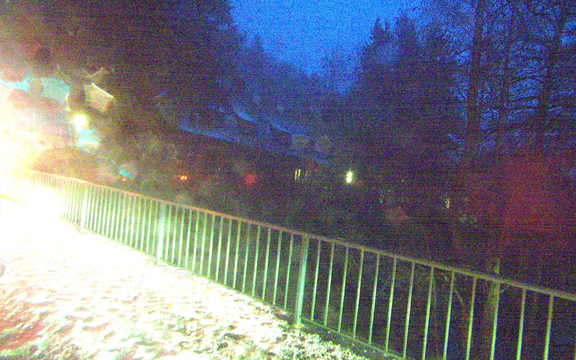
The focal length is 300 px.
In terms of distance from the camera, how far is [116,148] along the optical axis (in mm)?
13514

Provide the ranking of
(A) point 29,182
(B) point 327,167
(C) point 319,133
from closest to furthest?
(A) point 29,182 → (C) point 319,133 → (B) point 327,167

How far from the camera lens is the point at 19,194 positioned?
7559 millimetres

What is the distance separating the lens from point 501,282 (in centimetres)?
842

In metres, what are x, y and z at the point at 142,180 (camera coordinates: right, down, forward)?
(-6.62, -0.31, 13.34)

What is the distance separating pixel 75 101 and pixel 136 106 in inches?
246

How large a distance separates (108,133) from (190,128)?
457cm

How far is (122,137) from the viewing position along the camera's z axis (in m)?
11.0

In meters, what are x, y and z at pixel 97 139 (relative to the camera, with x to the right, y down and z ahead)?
(-8.67, -2.12, 13.35)

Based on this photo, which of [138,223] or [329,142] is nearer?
[138,223]

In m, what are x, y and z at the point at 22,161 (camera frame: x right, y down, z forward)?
(-11.76, -1.14, 13.08)

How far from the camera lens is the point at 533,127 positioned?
4955 millimetres

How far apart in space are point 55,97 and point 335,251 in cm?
1920

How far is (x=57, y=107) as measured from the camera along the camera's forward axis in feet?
44.5

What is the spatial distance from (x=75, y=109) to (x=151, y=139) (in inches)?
409

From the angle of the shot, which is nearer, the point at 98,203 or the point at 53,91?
the point at 98,203

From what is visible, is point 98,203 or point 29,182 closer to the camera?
point 98,203

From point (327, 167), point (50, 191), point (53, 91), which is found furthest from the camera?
point (327, 167)

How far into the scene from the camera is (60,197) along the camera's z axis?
629 cm

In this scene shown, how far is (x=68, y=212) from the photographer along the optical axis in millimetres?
5980

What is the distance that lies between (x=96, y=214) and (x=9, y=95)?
28.0ft

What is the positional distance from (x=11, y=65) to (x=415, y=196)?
13970 millimetres

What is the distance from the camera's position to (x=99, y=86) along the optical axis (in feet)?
52.5
